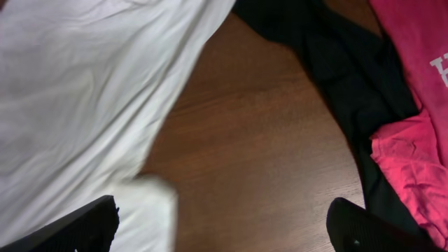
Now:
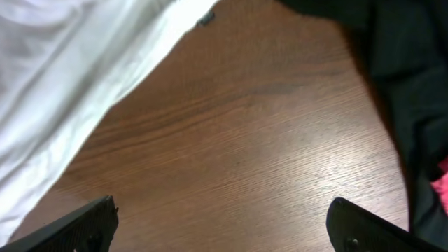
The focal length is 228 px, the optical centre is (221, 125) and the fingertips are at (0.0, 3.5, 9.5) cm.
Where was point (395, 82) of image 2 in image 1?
[331, 84]
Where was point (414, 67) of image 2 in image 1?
[340, 75]
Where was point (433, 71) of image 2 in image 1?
[352, 76]
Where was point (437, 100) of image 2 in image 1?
[361, 96]
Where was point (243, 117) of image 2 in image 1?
[236, 105]
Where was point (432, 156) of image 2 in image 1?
[364, 134]
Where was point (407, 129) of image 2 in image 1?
[346, 117]
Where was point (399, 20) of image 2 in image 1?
[325, 47]
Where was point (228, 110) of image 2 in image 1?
[226, 100]
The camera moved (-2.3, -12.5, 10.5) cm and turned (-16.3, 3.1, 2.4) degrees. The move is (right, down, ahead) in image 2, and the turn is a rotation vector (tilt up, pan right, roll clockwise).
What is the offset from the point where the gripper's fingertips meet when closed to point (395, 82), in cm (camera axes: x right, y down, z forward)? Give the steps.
In image 1: (331, 84)
Lens distortion: small
Without the rotation = (331, 84) rotated by (16.3, -3.1, -2.4) degrees = (323, 9)
Parallax in y = 9 − 82 = -73 px
Pixels from centre = 9 − 125 = -116 px
Depth = (focal length × move down − pixels from centre × move ahead) / parallax = (228 × (-12.5) − (-116) × 10.5) / (-73) = (-2850 − (-1218)) / (-73) = -1632 / (-73) = 22.4 cm
Right of the camera ≈ 17.3 cm
Down from the camera ≈ -4.3 cm
Offset = (right, down, depth) − fingertips = (17.3, -4.3, 22.4) − (0.0, 3.5, 9.5) = (17.3, -7.8, 12.9) cm
Between the fingers? no
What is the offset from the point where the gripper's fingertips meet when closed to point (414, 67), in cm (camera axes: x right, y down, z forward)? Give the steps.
In image 1: (340, 75)
Lens distortion: small
Without the rotation = (340, 75) rotated by (16.3, -3.1, -2.4) degrees = (333, -2)
Parallax in x = 333 − 414 = -81 px
Pixels from centre = 333 − 221 = 112 px
Depth = (focal length × move right − pixels from centre × move ahead) / parallax = (228 × (-2.3) − 112 × 10.5) / (-81) = (-524.4 − 1176) / (-81) = -1700.4 / (-81) = 21.0 cm
Right of the camera ≈ 18.0 cm
Down from the camera ≈ -5.4 cm
Offset = (right, down, depth) − fingertips = (18.0, -5.4, 21.0) − (0.0, 3.5, 9.5) = (18.0, -8.9, 11.5) cm
Between the fingers? no
